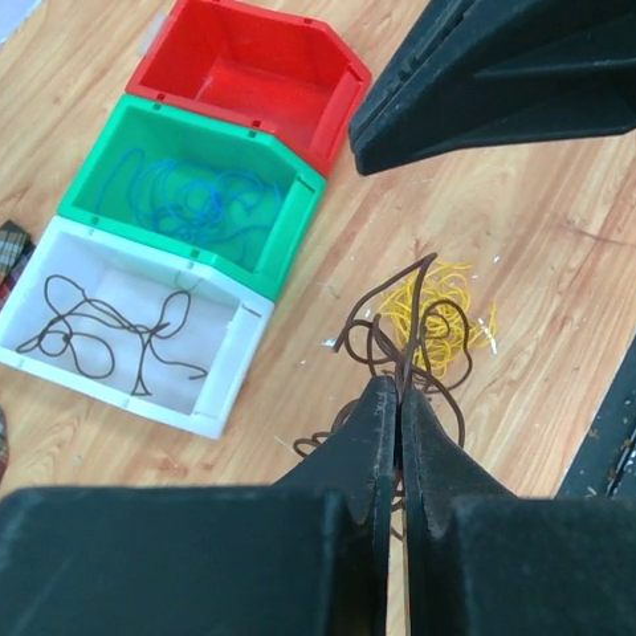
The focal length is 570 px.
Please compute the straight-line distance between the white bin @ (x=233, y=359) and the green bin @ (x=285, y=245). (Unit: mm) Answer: About 106 mm.
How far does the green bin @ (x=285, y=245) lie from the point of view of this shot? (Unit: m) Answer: About 0.488 m.
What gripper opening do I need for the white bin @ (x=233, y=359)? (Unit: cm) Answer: About 11.8 cm.
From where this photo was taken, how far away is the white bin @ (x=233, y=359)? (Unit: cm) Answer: About 45.7 cm.
